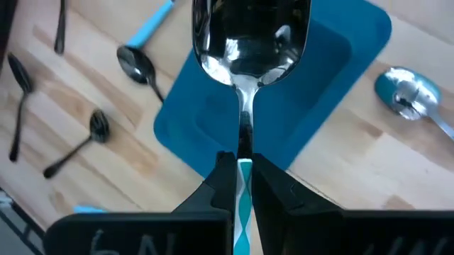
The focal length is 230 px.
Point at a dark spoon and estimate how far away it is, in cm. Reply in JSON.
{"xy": [136, 64], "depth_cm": 27.5}
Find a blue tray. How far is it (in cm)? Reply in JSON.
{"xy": [196, 122], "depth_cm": 27.9}
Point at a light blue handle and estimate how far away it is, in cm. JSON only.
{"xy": [137, 42], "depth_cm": 28.3}
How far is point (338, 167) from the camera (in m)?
0.235
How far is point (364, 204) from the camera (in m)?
0.232
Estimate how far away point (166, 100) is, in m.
0.216
